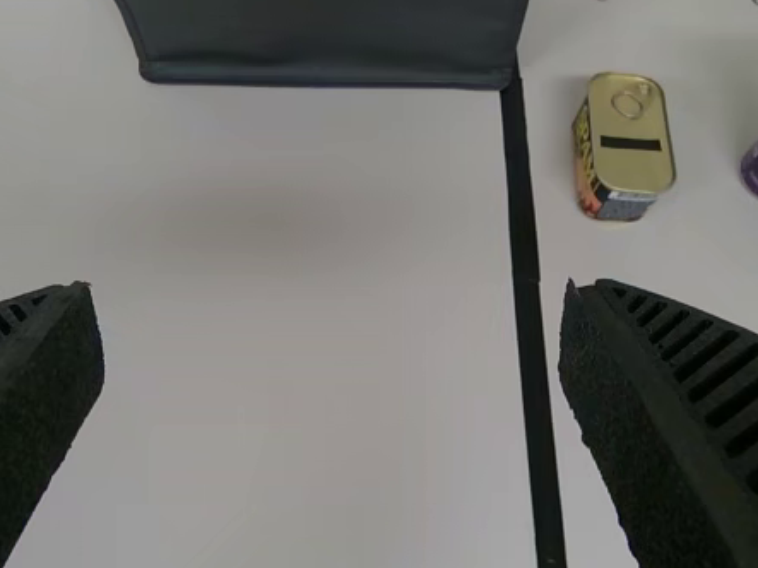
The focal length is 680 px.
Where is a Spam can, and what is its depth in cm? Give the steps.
Pixel: (620, 129)
Opposite edges: (620, 73), (628, 220)
Apparent size = √((628 - 620)² + (220 - 73)²) = 147 px
Actual size ≈ 11.0 cm
Distance from the camera = focal length × actual size / apparent size = 680 × 11.0 / 147 = 50.9 cm
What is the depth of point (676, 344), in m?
0.09
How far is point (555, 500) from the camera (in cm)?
41.3
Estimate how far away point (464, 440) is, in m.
0.43
